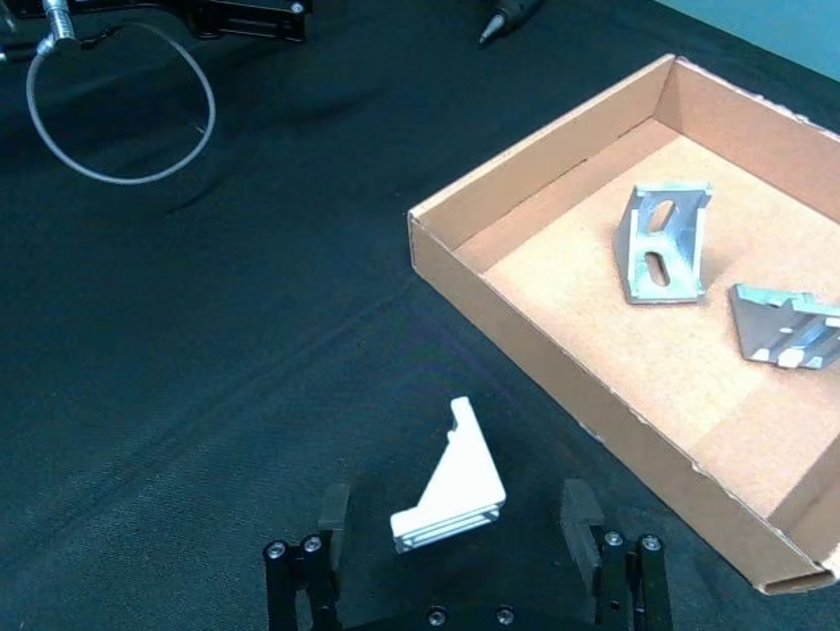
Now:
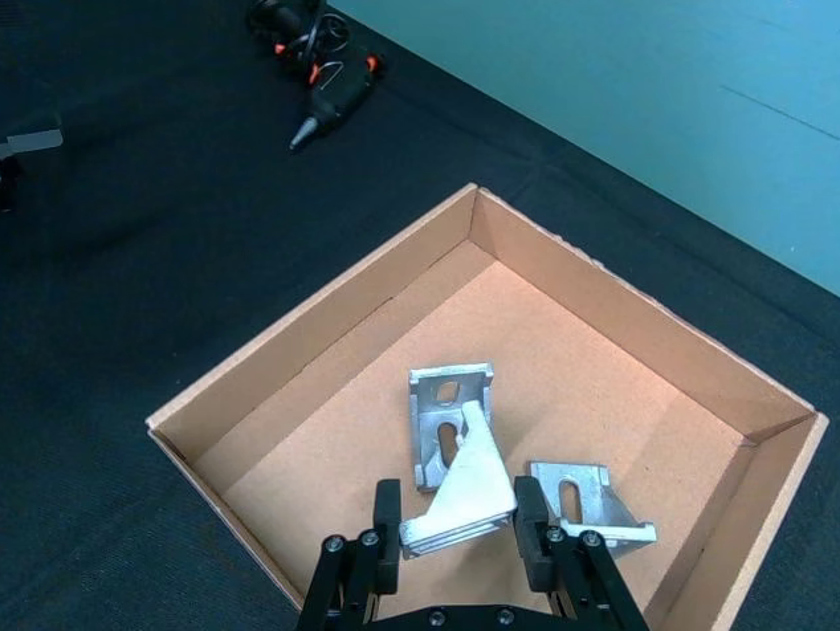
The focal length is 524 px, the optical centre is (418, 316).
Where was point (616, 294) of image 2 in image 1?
[819, 148]
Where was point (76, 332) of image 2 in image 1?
[314, 175]
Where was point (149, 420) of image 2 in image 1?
[411, 211]
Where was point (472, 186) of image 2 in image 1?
[669, 56]
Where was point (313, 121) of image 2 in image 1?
[500, 17]
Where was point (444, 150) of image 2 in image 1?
[621, 47]
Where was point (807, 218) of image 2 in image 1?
out of view
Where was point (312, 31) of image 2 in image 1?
out of view
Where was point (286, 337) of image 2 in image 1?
[512, 166]
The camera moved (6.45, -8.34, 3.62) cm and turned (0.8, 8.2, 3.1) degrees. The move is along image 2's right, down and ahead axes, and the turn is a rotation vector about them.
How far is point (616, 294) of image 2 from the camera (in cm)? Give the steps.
In image 1: (819, 148)
Lens distortion: small
Without the rotation = (819, 148) rotated by (-0.8, -8.2, -3.1) degrees = (702, 153)
Disparity in y = 153 - 294 = -141 px
Pixels from centre = 153 - 316 = -163 px
Depth = (focal length · move down - pixels from centre · move ahead) / disparity = (524 · (-8.34) - (-163) · 3.62) / (-141) = (-4370.16 - (-590.06)) / (-141) = -3780.1 / (-141) = 26.8 cm
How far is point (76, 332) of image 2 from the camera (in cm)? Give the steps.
In image 1: (314, 175)
Lens distortion: small
Without the rotation = (314, 175) rotated by (-0.8, -8.2, -3.1) degrees = (226, 185)
Disparity in x = 226 - 76 = 150 px
Pixels from centre = 226 - 418 = -192 px
Depth = (focal length · move right - pixels from centre · move ahead) / disparity = (524 · 6.45 - (-192) · 3.62) / 150 = (3379.8 - (-695.04)) / 150 = 4074.84 / 150 = 27.2 cm
